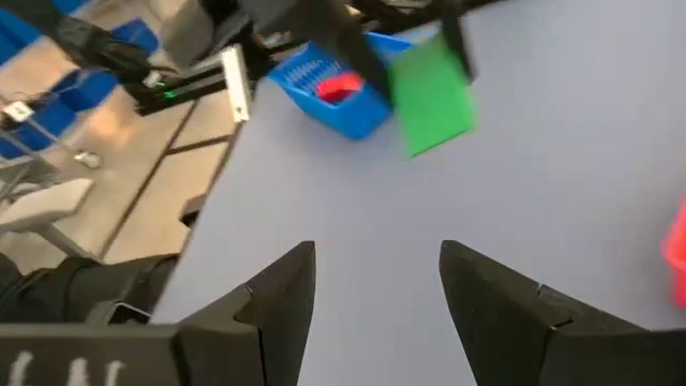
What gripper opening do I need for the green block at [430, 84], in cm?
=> Around 3.3 centimetres
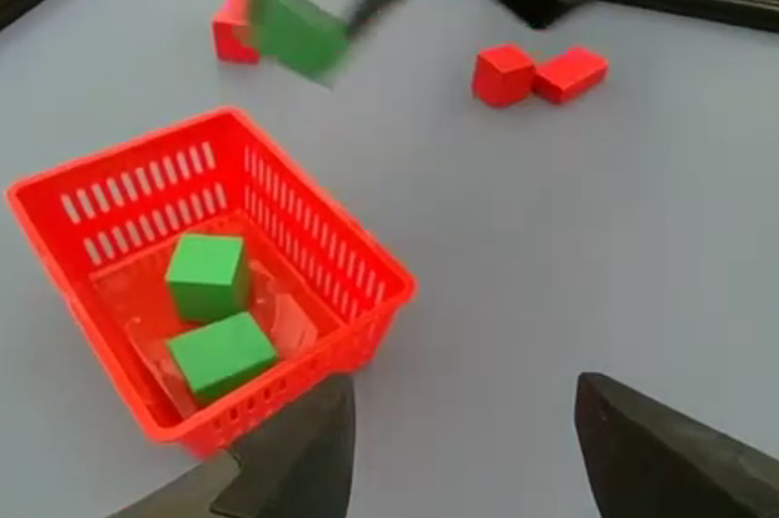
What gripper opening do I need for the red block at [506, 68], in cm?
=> Around 4.0 centimetres
